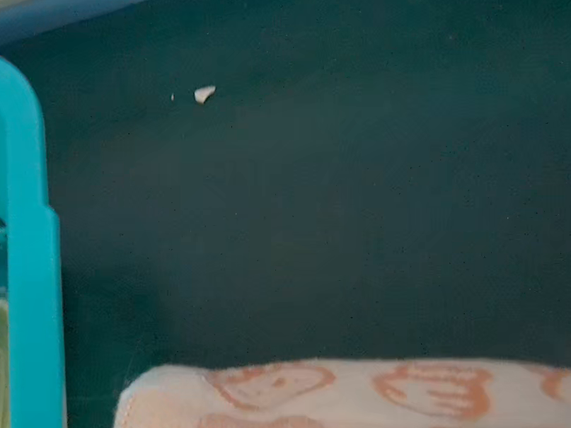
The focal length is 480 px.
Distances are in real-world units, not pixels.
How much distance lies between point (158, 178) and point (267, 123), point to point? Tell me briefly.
Straight line: 6.5 cm.

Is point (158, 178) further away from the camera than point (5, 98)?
Yes

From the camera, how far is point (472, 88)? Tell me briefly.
28.1 cm from the camera.

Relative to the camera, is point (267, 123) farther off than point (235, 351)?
Yes

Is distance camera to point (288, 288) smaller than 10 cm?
No

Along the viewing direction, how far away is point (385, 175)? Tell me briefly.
Roughly 26.3 cm from the viewpoint.

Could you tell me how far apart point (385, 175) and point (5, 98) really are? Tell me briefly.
approx 18.1 cm

